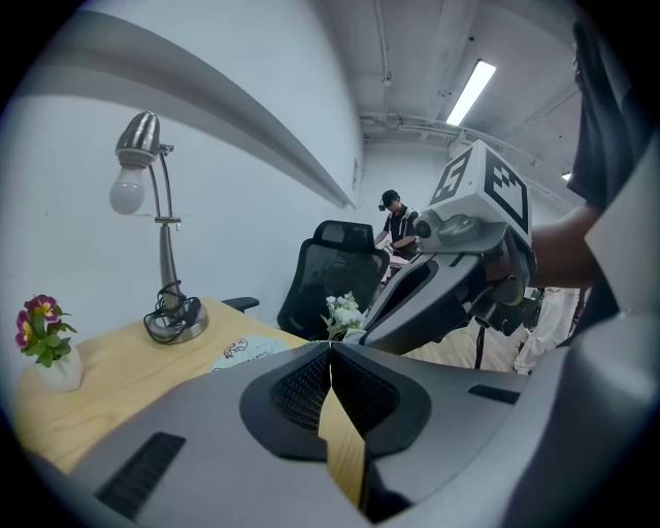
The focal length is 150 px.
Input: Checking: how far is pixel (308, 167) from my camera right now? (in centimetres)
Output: Roughly 124.7 centimetres.
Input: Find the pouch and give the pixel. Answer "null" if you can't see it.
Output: (244, 351)
